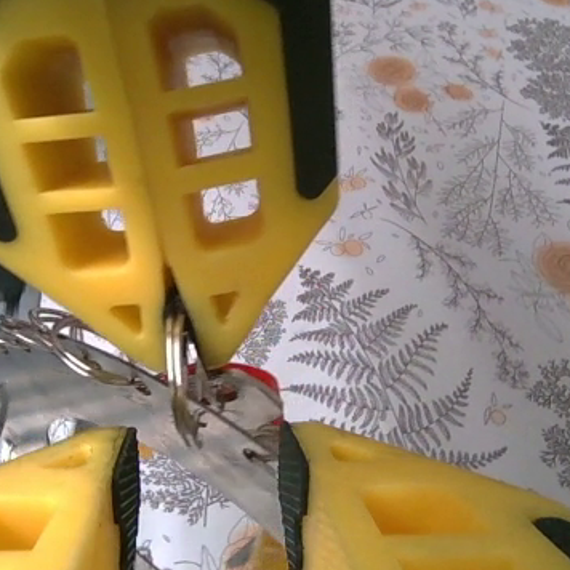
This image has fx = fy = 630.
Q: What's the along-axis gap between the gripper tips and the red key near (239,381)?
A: about 1.4 centimeters
